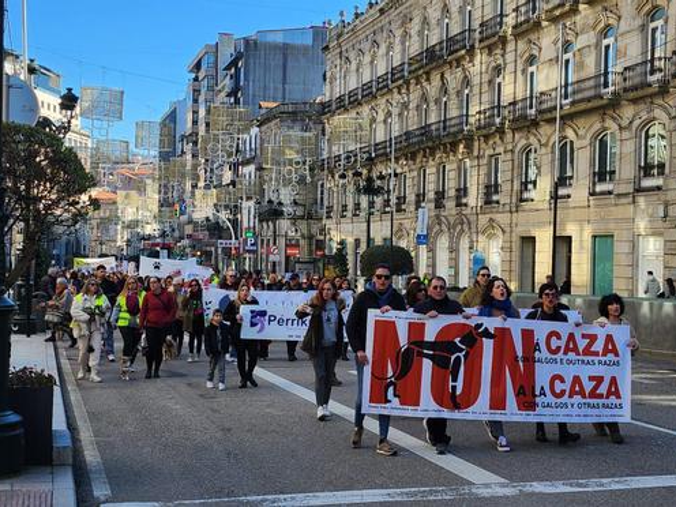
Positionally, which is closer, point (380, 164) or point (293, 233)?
point (380, 164)

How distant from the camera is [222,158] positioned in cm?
7966

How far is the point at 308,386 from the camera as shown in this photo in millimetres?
14669

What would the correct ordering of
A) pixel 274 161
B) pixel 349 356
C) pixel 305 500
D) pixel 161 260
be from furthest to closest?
pixel 274 161 > pixel 161 260 > pixel 349 356 > pixel 305 500

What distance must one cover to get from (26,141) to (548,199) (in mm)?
24739

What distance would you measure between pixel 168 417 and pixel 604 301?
17.6 feet

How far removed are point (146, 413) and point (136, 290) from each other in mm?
5327

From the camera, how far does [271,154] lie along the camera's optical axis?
6735 cm

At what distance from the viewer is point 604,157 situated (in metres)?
34.7

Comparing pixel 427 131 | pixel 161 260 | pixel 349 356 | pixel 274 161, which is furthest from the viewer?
pixel 274 161

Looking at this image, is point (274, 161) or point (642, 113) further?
point (274, 161)

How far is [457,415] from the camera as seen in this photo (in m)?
9.32

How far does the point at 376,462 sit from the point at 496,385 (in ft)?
5.31

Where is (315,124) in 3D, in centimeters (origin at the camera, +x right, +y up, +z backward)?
(-182, 1046, -7679)

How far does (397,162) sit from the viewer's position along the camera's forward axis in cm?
5371

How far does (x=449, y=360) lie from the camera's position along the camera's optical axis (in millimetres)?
9474

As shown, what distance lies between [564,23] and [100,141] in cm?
3617

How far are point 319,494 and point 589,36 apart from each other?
102 feet

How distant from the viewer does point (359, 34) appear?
60.2 metres

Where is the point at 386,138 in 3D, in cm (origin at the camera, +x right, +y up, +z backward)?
(286, 679, -5555)

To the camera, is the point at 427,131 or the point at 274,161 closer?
the point at 427,131

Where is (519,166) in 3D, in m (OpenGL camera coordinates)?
(7.85, 3.74, -40.40)

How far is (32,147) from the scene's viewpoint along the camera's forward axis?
57.9 ft
